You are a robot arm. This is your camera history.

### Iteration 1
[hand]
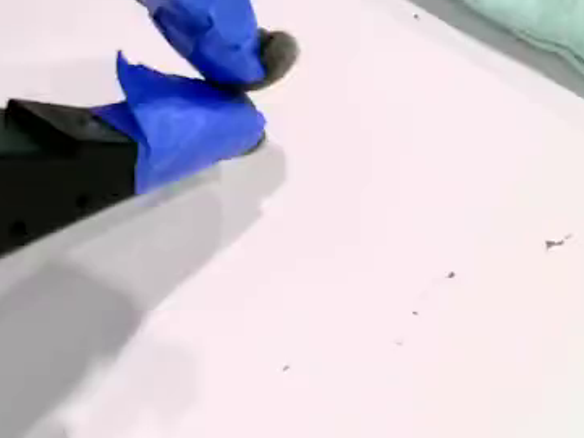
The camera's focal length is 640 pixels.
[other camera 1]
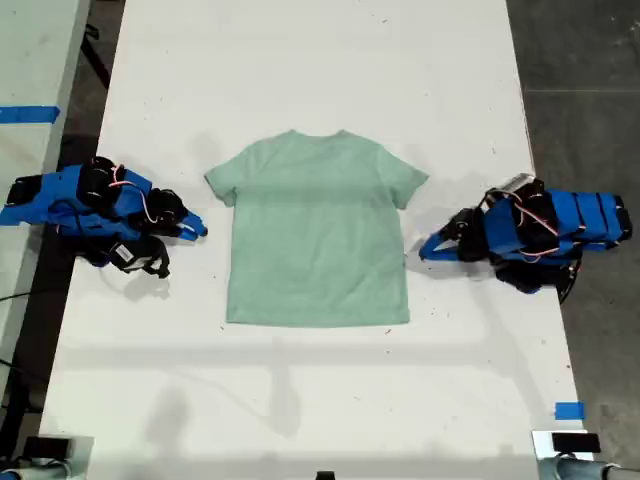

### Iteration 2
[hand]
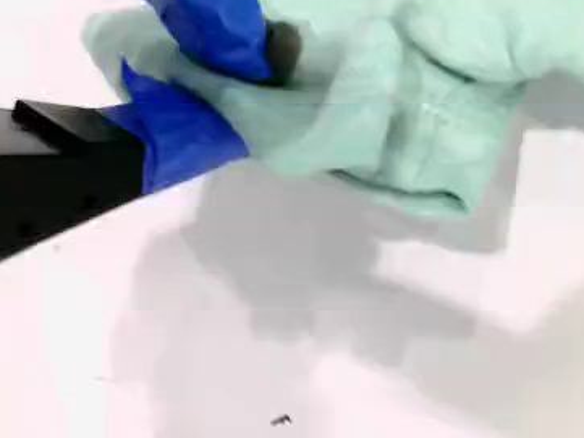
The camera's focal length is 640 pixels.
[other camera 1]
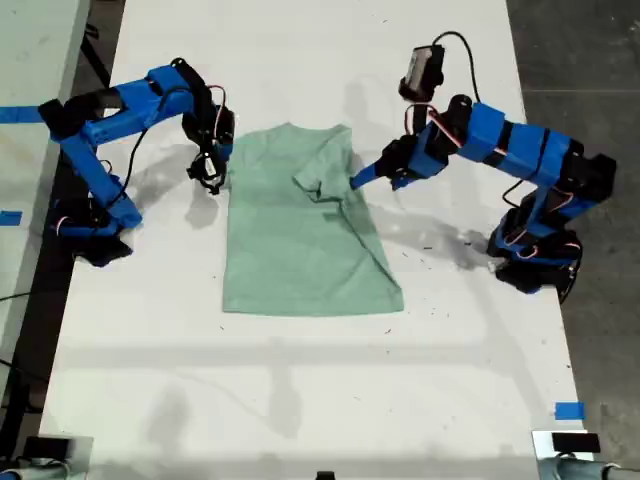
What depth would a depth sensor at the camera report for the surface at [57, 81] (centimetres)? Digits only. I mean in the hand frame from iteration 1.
15.7

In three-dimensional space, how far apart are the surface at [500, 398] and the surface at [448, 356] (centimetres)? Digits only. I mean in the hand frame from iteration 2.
1.1

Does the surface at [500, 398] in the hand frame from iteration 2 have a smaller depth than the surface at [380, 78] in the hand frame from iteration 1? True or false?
true

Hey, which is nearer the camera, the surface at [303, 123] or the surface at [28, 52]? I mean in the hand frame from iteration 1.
surface at [303, 123]

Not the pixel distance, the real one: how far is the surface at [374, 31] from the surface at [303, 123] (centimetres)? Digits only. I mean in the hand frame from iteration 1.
2.9

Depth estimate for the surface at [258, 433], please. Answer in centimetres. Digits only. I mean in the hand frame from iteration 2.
14.5

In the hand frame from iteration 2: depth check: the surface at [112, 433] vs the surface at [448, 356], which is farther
surface at [112, 433]

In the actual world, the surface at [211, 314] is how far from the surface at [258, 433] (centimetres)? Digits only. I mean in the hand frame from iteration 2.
2.9

